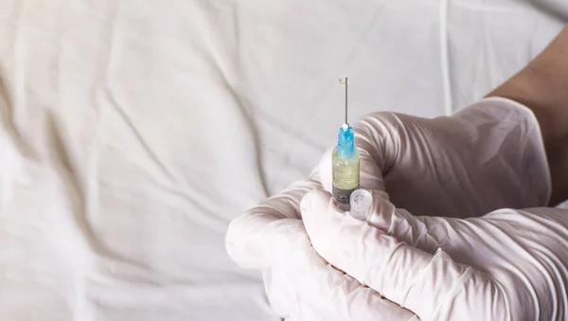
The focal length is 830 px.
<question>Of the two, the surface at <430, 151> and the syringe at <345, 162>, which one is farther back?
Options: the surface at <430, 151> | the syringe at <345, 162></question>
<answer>the surface at <430, 151></answer>
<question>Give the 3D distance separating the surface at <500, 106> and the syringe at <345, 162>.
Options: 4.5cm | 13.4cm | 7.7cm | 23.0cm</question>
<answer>13.4cm</answer>
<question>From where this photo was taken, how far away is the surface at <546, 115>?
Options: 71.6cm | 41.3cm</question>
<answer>41.3cm</answer>
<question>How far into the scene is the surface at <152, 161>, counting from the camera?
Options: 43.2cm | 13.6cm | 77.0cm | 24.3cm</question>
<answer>43.2cm</answer>
